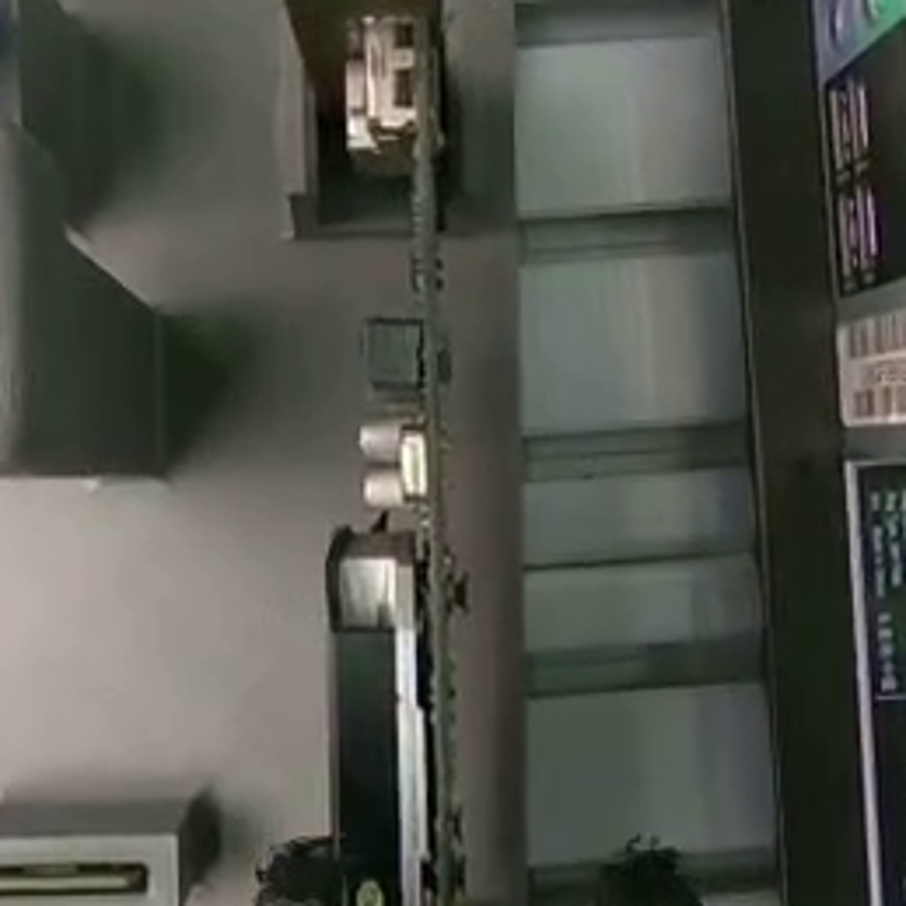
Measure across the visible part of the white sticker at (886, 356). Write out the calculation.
Physical size ~ 1.8 cm
Edge pixels: (886, 313), (886, 425)
Size in the image = 425 - 313 = 112 px
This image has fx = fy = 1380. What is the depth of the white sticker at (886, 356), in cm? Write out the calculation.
Depth = focal length * physical size / size in the image = 1380 * 1.8 / 112 = 22.2 cm
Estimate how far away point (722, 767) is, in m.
0.255
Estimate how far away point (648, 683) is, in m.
0.255
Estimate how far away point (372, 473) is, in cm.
18.4
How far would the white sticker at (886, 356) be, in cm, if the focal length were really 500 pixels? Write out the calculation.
Depth = focal length * physical size / size in the image = 500 * 1.8 / 112 = 8.0 cm
